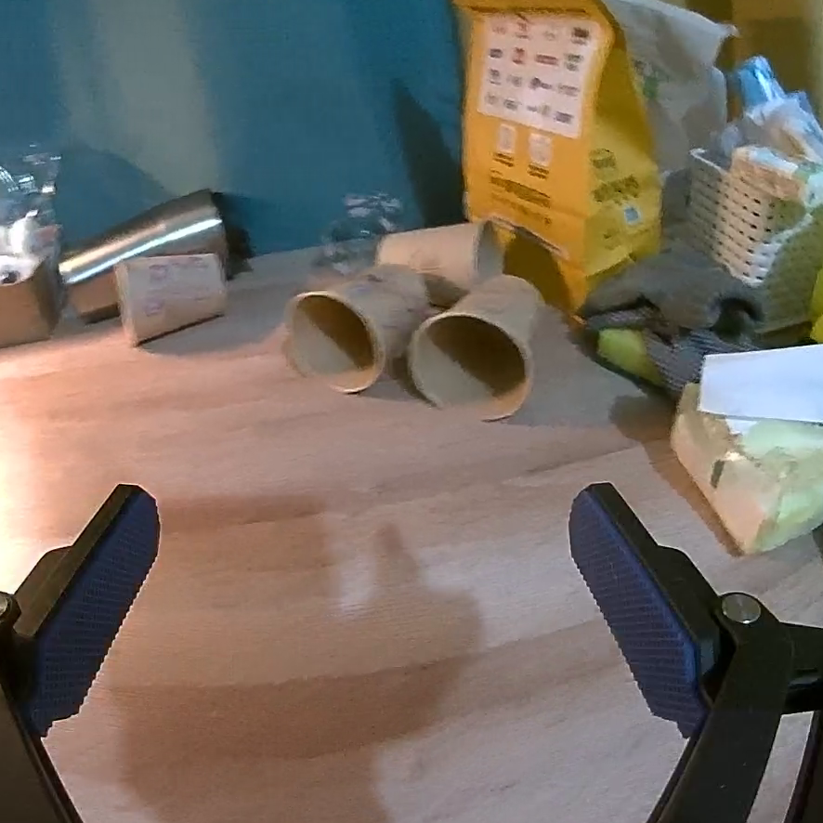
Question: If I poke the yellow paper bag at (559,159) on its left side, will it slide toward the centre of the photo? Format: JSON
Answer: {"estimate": "no"}

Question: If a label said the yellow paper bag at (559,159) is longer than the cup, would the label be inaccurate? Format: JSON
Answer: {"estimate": "no"}

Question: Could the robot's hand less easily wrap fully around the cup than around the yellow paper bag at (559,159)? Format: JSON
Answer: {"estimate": "no"}

